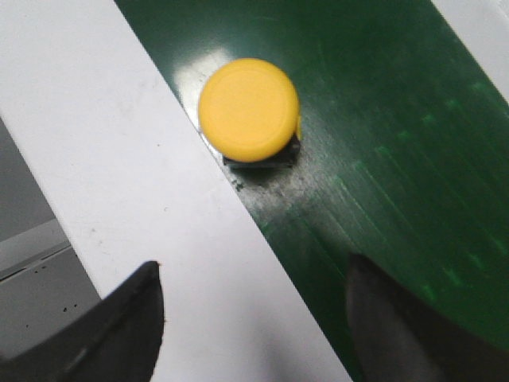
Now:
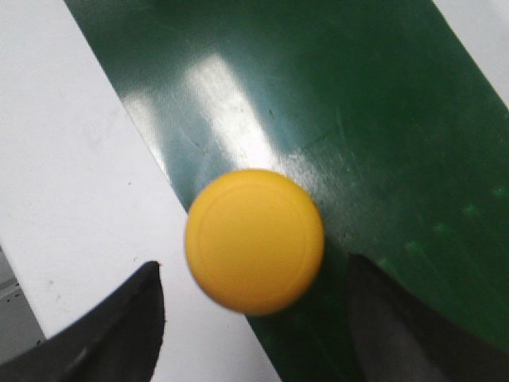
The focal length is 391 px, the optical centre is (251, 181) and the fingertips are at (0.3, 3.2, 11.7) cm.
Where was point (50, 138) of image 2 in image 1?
[88, 107]
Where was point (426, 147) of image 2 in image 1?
[391, 69]
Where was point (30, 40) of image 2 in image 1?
[69, 22]
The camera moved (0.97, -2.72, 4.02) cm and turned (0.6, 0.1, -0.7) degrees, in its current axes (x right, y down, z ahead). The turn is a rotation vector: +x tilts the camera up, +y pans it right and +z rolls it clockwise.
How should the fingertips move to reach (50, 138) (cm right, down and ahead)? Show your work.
Same point in image 1: (88, 107)
Lens distortion: small
Corrected for the turn = (88, 107) rotated by (-0.6, -0.1, 0.7) degrees = (88, 109)
Shift in x = 88 - 50 = 38 px
Pixels from centre = 88 - 251 = -163 px
Depth = (focal length * move right - pixels from centre * move ahead) / shift = (391 * 0.97 - (-163) * 4.02) / 38 = (379.27 - (-655.26)) / 38 = 1034.53 / 38 = 27.2 cm
Right of the camera = (x - centre x) * depth / focal length = (50 - 251) * 27.2 / 391 = -14.0 cm
Down from the camera = (y - centre y) * depth / focal length = (138 - 181) * 27.2 / 391 = -3.0 cm
Offset = (right, down, depth) - fingertips = (-14.0, -3.0, 27.2) - (0.3, 3.2, 11.7) = (-14.3, -6.2, 15.5) cm
Is that point where the fingertips would close? no
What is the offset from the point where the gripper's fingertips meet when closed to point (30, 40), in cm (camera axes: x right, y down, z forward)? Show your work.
Same point in image 1: (69, 22)
Lens distortion: small
Corrected for the turn = (69, 22) rotated by (-0.6, -0.1, 0.7) degrees = (71, 24)
Shift in x = 71 - 30 = 41 px
Pixels from centre = 71 - 251 = -180 px
Depth = (focal length * move right - pixels from centre * move ahead) / shift = (391 * 0.97 - (-180) * 4.02) / 41 = (379.27 - (-723.6)) / 41 = 1102.87 / 41 = 26.9 cm
Right of the camera: about -15.1 cm
Down from the camera: about -9.5 cm
Offset = (right, down, depth) - fingertips = (-15.1, -9.5, 26.9) - (0.3, 3.2, 11.7) = (-15.4, -12.7, 15.2) cm
Is that point where the fingertips would close? no
